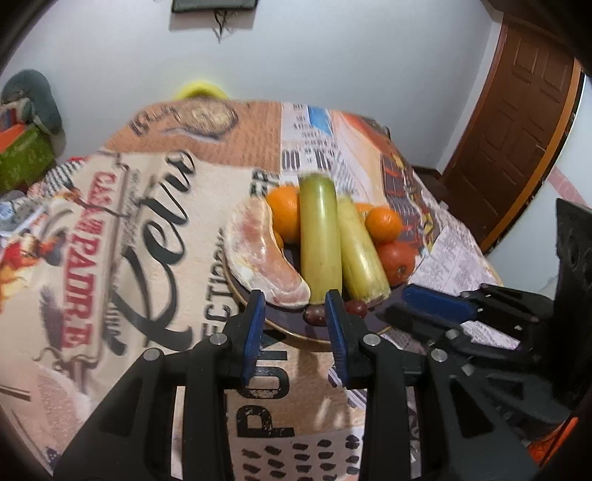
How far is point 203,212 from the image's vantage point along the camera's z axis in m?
0.254

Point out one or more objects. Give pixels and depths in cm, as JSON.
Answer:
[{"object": "round table", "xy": [155, 237], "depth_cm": 20.6}]

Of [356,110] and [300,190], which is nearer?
[300,190]

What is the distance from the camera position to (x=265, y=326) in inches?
7.08

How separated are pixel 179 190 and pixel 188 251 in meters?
0.092

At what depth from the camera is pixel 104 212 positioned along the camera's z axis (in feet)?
0.667

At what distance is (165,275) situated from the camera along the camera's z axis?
0.186 metres

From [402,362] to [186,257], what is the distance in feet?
0.674

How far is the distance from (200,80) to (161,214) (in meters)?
1.049

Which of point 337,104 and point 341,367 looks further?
point 337,104

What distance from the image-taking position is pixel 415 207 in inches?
13.89

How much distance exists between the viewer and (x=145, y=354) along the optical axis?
0.061 metres

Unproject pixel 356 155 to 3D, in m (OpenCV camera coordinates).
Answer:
(0.112, -0.153, 0.393)

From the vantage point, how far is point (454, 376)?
5.1 cm

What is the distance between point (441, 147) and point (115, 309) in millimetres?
2365

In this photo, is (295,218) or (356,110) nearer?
(295,218)

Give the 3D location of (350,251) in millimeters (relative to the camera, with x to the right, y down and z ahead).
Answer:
(47, 12, 195)

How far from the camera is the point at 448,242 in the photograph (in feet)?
1.001
